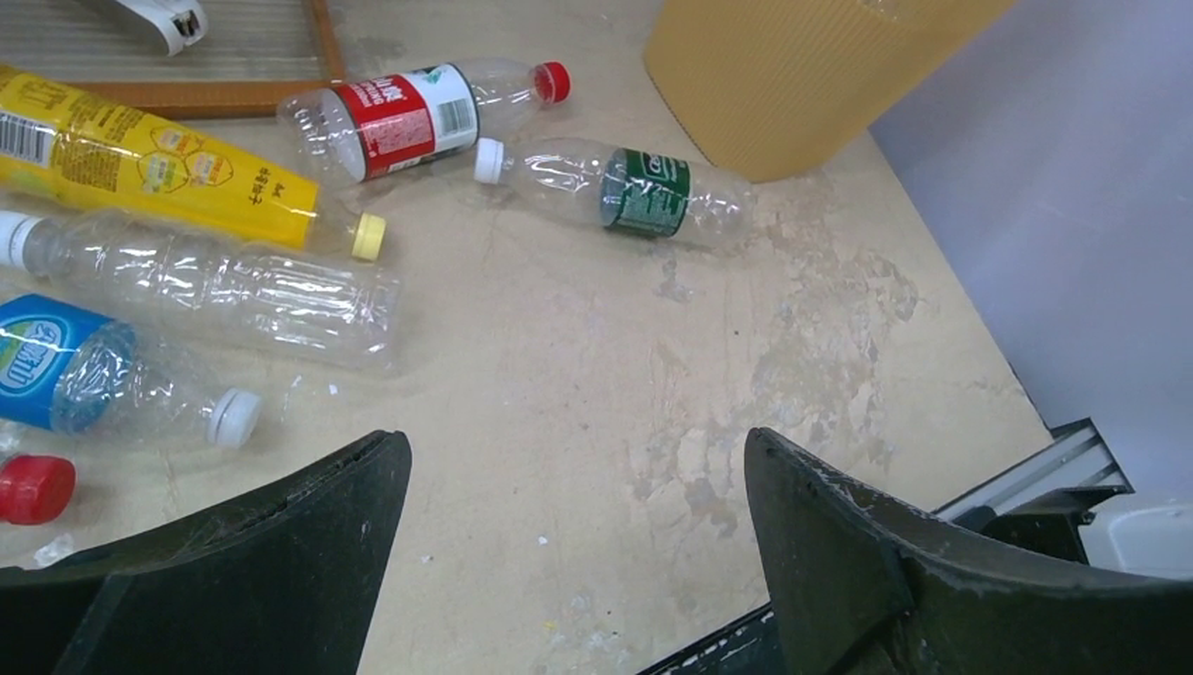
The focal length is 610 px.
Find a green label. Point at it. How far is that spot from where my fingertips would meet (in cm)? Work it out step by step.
Where the fingertips would meet: at (574, 442), depth ≈ 14.8 cm
Green label: at (656, 190), depth ≈ 46.9 cm
Forward = object depth - fingertip depth = 46.9 - 14.8 = 32.1 cm
Right of the fingertips ≈ 4.7 cm
Down from the fingertips ≈ -14.2 cm
Total distance = √(forward² + right² + down²) = √(32.1² + 4.7² + (-14.2)²) = 35.4 cm
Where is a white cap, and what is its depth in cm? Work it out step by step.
Location: (238, 408)
Edges: (223, 446), (244, 391)
Span in pixels = √((244 - 223)² + (446 - 391)²) = 59 px
Real span ≈ 3.0 cm
Distance = focal length · real span / span in pixels = 610 · 3.0 / 59 = 31.0 cm
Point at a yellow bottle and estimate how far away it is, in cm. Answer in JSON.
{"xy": [97, 155], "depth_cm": 32.7}
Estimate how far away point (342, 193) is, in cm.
43.9
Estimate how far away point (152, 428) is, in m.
0.32
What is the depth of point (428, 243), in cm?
44.6
